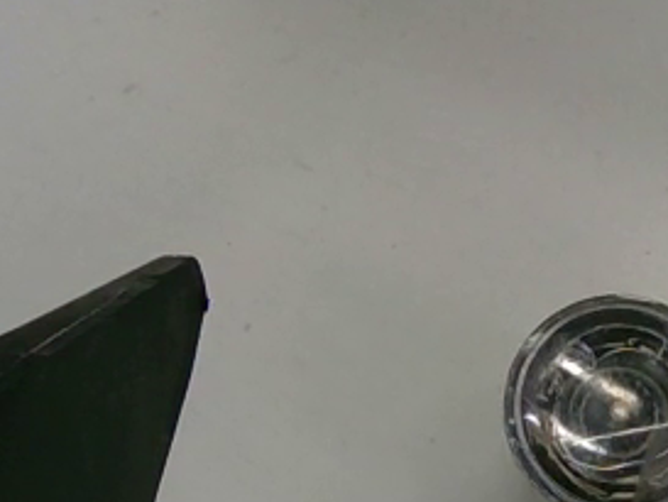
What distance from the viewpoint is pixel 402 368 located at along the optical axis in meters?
0.407

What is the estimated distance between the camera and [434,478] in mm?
388

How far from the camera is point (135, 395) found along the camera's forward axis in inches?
5.18

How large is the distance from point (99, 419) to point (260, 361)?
0.305 m

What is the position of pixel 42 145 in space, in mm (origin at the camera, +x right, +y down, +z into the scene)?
(-139, -52, 494)

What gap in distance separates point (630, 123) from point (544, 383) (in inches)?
7.87

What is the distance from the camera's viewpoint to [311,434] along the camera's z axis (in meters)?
0.407

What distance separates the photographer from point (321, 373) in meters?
0.415

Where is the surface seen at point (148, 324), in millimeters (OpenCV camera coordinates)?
(-24, 10, 136)

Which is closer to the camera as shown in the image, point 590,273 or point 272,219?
point 590,273

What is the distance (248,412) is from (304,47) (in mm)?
180

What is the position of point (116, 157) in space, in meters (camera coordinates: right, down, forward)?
(-0.102, -0.045, 0.481)

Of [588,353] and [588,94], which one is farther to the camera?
[588,94]

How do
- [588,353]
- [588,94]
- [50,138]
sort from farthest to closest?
[50,138], [588,94], [588,353]

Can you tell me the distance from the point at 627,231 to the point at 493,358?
80mm

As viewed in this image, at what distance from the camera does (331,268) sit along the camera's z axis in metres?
0.432

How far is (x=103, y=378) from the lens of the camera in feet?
0.399

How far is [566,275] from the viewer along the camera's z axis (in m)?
0.403

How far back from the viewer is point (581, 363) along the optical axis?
0.260m

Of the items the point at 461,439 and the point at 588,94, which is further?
the point at 588,94

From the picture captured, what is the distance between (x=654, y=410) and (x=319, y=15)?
298mm

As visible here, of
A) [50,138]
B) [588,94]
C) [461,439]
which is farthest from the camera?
[50,138]

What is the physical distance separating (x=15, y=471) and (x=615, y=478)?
0.606 ft
